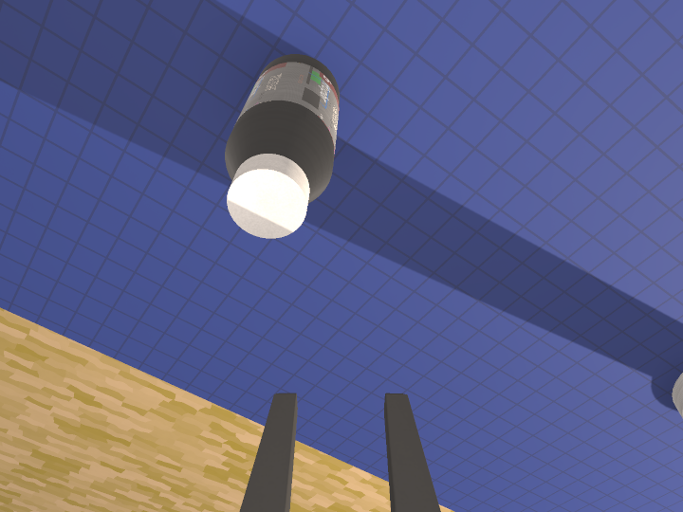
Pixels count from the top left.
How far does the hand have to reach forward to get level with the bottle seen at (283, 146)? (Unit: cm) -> Approximately 11.3 centimeters.
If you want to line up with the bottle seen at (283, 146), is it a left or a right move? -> Left, no doubt.
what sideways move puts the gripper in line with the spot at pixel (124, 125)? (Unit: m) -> 0.125 meters left to line up with the spot at pixel (124, 125).
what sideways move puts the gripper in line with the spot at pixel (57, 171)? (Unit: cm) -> 17.4 centimeters left, roughly.
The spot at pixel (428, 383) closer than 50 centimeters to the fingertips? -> yep
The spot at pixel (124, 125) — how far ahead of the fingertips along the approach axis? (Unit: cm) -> Around 21.4 centimeters to go.
